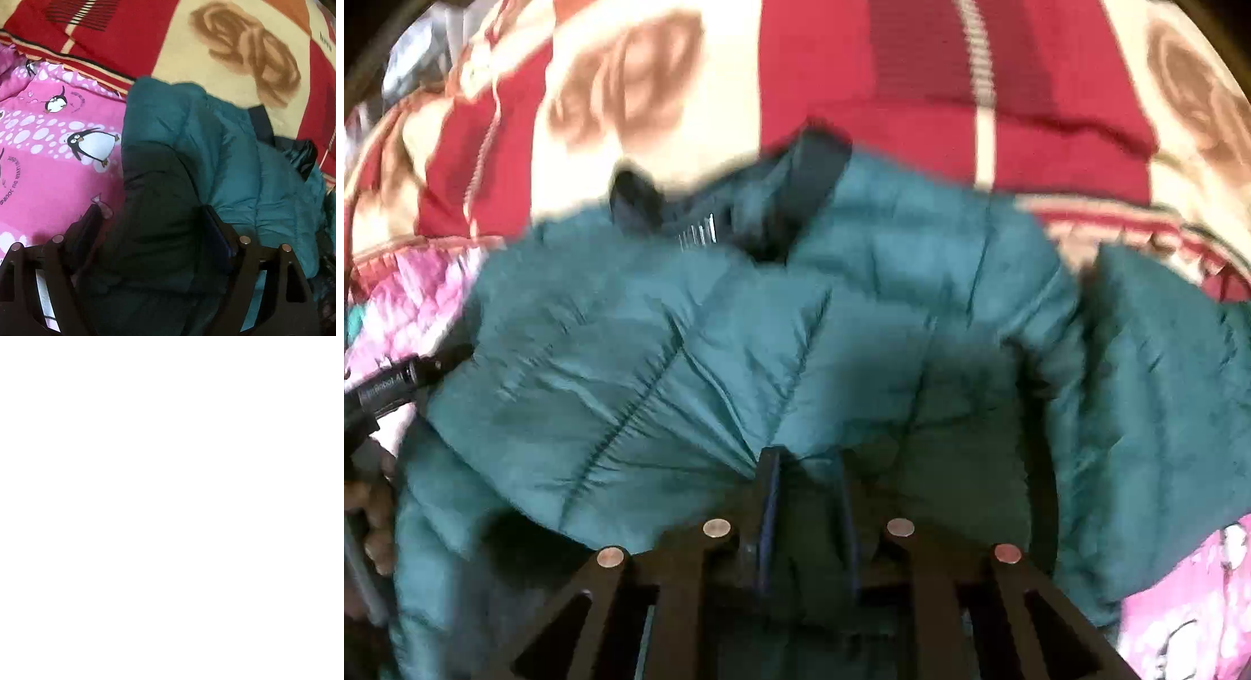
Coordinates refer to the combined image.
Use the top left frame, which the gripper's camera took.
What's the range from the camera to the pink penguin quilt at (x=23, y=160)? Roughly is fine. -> 10 centimeters
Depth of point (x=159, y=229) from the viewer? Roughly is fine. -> 8 centimeters
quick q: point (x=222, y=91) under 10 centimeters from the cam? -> nope
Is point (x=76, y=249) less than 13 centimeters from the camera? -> yep
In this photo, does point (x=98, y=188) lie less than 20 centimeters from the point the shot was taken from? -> yep
